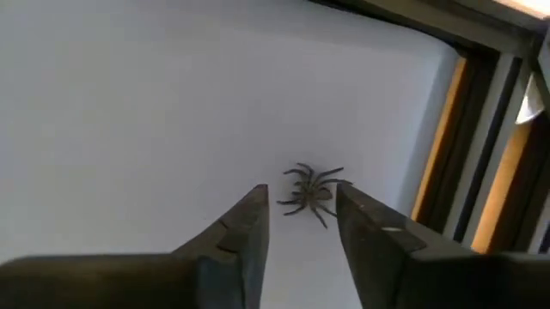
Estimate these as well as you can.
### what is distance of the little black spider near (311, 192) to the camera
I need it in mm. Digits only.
143

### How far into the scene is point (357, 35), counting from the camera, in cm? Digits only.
13.6

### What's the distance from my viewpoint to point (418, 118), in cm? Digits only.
14.7

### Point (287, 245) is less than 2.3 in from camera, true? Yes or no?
no

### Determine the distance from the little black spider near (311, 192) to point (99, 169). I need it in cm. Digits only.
10.2

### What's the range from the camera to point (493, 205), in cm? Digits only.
14.9

